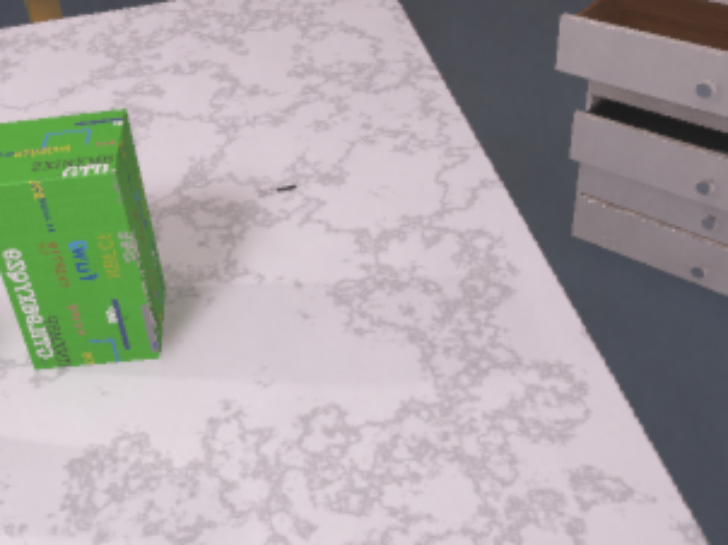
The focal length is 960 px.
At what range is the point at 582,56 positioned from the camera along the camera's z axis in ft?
5.31

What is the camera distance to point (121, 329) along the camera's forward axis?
1.639 ft

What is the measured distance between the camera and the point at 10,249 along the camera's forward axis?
458mm

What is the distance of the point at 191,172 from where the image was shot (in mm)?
655

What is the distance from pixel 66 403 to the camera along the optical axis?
1.619 feet

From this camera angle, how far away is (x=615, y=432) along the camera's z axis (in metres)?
0.47

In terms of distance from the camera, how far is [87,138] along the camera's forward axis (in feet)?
1.51

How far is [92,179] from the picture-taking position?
0.44m
